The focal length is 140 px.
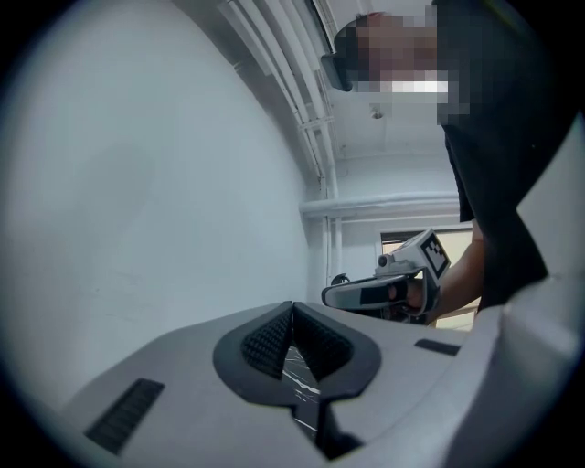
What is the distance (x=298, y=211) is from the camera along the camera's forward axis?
1942 mm

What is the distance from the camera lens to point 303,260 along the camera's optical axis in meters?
2.049

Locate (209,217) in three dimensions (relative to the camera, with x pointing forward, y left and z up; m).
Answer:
(0.669, 0.442, 0.100)

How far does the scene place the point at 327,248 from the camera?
2.024 m

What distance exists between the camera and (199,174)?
1.964 ft

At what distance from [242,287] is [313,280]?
1.465m

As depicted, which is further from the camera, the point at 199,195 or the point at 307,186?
the point at 307,186

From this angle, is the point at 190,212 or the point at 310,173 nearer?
the point at 190,212

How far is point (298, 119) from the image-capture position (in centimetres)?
129.4

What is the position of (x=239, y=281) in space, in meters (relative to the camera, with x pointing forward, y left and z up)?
(0.851, 0.353, -0.304)

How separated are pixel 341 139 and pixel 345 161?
1.321 feet

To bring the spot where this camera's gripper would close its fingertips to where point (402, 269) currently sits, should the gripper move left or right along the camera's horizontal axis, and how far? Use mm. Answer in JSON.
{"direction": "right", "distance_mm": 152}

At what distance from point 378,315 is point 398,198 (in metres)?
1.934

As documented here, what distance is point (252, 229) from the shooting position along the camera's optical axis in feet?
3.334

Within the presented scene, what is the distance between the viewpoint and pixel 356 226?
212.7cm

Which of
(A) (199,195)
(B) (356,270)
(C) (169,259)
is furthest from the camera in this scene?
(B) (356,270)

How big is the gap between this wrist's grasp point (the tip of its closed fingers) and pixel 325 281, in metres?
1.983

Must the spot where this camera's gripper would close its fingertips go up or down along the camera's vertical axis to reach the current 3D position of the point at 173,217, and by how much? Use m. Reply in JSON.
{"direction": "up", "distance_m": 0.135}

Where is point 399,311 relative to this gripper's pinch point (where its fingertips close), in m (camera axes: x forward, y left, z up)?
(0.045, -0.147, -0.056)

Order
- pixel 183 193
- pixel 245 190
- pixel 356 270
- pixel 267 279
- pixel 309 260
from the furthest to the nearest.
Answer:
1. pixel 309 260
2. pixel 356 270
3. pixel 267 279
4. pixel 245 190
5. pixel 183 193

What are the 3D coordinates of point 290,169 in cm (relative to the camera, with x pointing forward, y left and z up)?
(170.4, 3.4, 87.0)

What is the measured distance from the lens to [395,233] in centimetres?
205.2

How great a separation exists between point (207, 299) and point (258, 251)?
0.523 m

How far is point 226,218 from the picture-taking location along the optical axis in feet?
2.555

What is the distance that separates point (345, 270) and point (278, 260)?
118.8 cm

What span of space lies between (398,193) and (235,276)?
6.775 ft

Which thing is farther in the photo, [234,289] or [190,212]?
[234,289]
